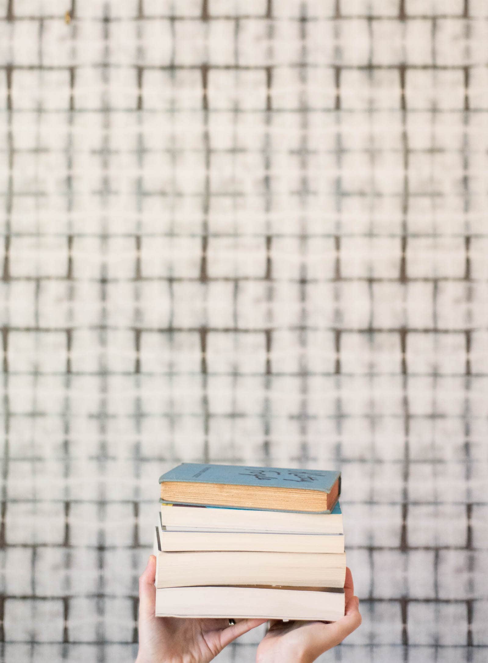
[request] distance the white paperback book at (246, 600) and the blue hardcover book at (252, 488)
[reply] 0.120 m
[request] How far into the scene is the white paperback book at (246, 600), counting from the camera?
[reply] 0.637 m
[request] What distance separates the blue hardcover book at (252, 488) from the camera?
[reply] 0.630 m
